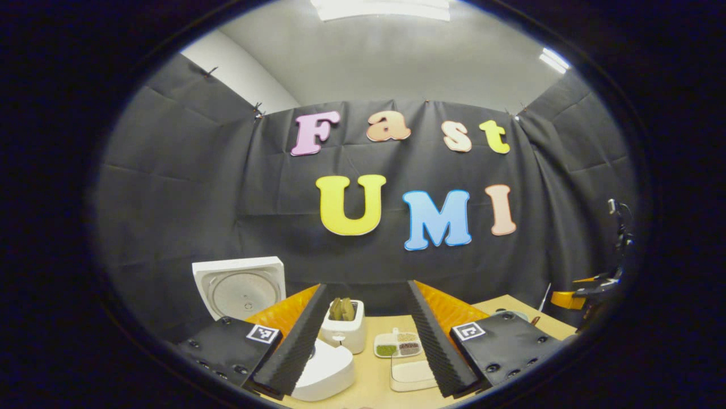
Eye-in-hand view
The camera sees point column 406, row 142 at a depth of 92.0 centimetres.
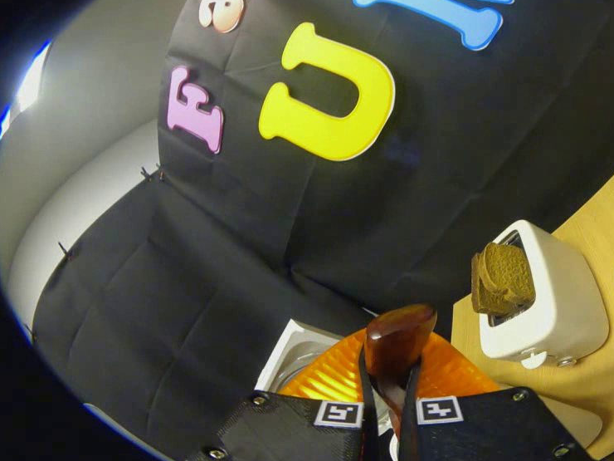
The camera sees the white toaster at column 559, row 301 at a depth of 19.0 centimetres.
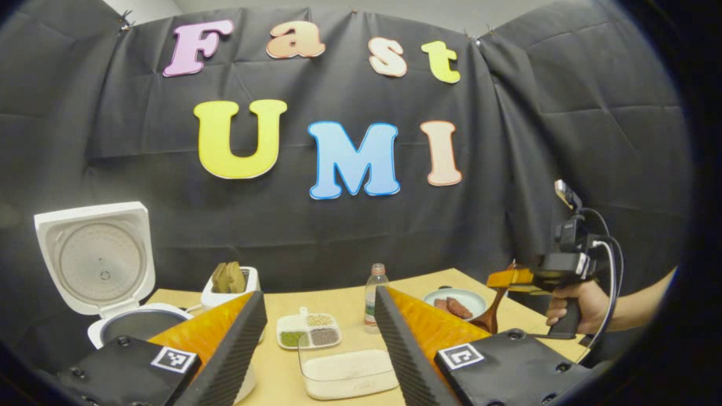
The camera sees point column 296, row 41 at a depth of 83.1 centimetres.
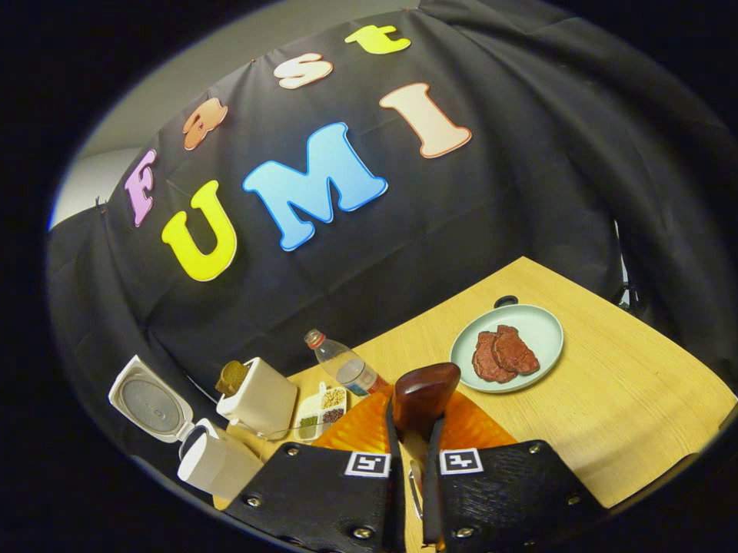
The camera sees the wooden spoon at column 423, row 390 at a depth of 8.4 centimetres.
